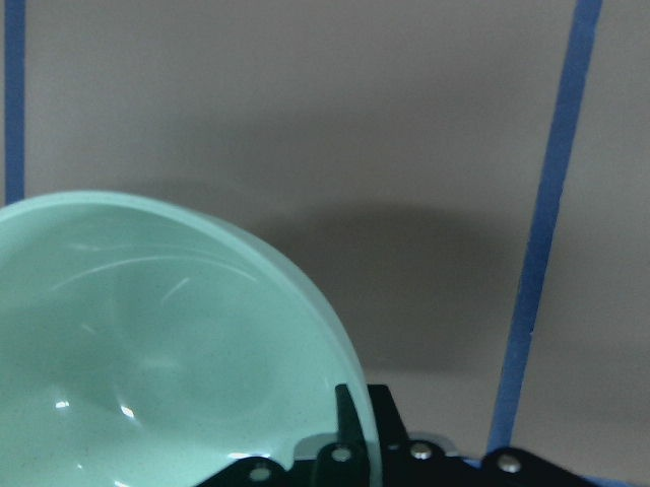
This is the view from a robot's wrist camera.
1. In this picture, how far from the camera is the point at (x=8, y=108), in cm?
roughly 22.8 cm
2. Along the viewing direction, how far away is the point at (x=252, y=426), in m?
roughly 0.183 m
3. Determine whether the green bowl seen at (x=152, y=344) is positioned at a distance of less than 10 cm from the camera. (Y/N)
N
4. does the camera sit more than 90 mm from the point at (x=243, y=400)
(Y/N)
Y
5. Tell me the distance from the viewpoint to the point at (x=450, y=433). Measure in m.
roughly 0.235 m
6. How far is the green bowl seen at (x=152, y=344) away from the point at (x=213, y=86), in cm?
roughly 11.8 cm
